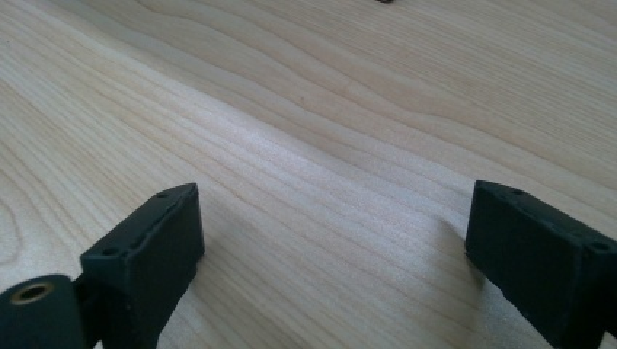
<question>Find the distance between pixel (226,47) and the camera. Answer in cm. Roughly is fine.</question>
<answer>I'd estimate 17 centimeters.</answer>
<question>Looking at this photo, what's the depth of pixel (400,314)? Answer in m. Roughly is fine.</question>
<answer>Roughly 0.11 meters.</answer>
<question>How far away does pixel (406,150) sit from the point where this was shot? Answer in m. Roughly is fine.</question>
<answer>That's 0.14 meters.</answer>
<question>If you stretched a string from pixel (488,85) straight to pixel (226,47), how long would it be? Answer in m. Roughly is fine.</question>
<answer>Just about 0.14 meters.</answer>
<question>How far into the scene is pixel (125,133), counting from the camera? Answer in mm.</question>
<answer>Its depth is about 148 millimeters.</answer>
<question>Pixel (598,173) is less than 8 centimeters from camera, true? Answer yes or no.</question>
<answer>no</answer>
